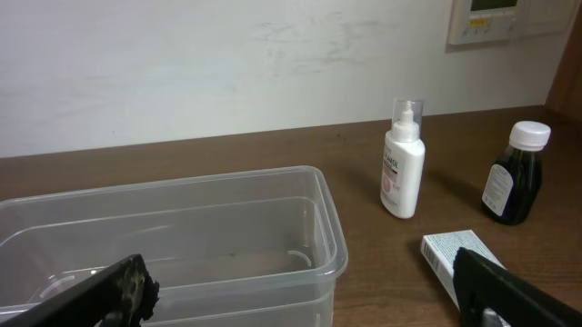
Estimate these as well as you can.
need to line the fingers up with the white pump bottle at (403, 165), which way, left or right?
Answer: Should be right.
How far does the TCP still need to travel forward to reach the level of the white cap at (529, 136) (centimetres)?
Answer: The white cap at (529, 136) is 20.3cm ahead.
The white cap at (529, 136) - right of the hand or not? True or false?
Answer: true
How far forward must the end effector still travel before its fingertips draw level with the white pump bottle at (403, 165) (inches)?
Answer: Around 8.6in forward.
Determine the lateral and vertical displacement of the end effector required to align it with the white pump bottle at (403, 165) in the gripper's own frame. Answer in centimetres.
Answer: Go 12.3cm right and 6.5cm down.
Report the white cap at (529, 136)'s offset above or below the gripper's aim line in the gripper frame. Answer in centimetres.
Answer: It's 2.5cm down.
